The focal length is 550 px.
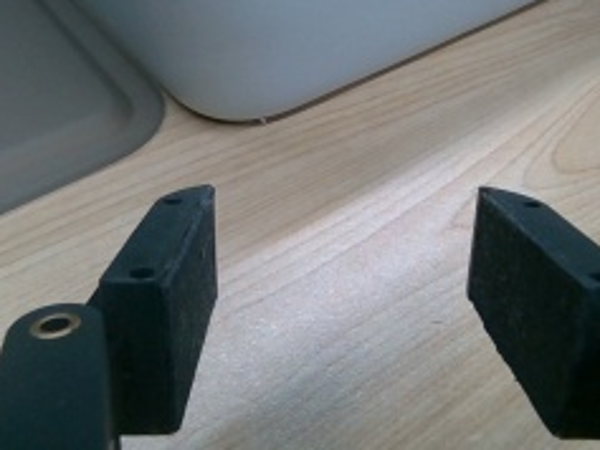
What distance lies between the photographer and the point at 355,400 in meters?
0.13

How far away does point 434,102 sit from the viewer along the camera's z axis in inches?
7.77

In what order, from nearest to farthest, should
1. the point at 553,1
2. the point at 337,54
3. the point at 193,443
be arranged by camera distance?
1. the point at 193,443
2. the point at 337,54
3. the point at 553,1

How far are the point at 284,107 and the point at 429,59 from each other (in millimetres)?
70

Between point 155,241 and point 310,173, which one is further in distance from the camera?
point 310,173

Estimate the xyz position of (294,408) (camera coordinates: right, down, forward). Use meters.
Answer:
(-0.001, 0.041, 0.125)

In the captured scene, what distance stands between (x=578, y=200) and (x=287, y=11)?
106mm

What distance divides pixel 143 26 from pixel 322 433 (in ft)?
0.43

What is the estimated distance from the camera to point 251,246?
15.2cm

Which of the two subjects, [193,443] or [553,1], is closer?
[193,443]

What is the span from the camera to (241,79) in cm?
16.5

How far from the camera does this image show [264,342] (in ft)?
0.44

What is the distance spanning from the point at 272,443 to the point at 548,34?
0.20m

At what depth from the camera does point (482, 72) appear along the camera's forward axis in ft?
0.69

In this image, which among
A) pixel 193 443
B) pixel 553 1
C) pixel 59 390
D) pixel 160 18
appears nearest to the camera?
pixel 59 390

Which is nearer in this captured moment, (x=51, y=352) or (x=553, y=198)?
(x=51, y=352)

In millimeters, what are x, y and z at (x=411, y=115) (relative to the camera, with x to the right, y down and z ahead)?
(39, -39, 192)

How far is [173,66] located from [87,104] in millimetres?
35

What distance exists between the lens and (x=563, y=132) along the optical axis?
0.626 feet

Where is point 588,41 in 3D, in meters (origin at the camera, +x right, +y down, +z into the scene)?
(0.122, -0.078, 0.229)

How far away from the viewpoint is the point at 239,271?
147 mm

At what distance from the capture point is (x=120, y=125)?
17.8 centimetres
